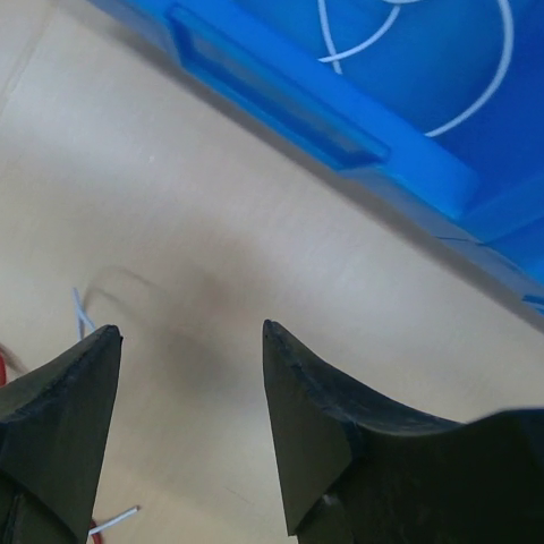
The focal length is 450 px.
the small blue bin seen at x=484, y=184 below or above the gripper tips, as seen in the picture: above
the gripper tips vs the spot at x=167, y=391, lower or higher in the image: higher
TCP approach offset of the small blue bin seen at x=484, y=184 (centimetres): 1.8
